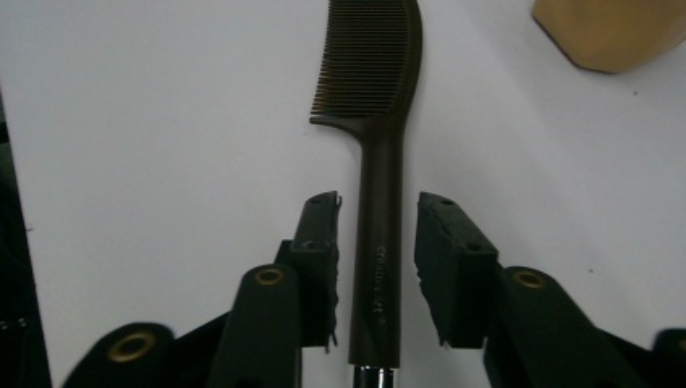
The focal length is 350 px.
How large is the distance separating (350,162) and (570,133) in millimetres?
111

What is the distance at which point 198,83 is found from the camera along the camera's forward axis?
0.600 feet

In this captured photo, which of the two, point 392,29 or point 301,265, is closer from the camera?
point 301,265

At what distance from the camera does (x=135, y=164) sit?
0.551 feet

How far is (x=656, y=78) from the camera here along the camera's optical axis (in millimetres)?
185

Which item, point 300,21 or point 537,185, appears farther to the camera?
point 300,21

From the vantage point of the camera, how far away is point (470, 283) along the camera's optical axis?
74 mm

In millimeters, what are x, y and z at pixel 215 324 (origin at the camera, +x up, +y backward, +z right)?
(-25, -68, -25)

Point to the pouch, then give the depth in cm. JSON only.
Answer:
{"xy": [607, 26], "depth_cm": 16.3}

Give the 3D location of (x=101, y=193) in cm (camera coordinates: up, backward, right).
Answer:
(0.0, -16.3, -11.3)

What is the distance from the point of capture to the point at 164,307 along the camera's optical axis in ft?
0.48

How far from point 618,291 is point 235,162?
179mm

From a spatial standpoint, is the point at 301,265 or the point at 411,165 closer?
the point at 301,265

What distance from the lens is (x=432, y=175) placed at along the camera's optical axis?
166mm

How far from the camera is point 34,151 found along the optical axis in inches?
6.70

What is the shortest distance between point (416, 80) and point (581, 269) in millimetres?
116

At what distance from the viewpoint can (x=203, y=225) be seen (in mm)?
158

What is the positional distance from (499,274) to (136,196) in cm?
15.8
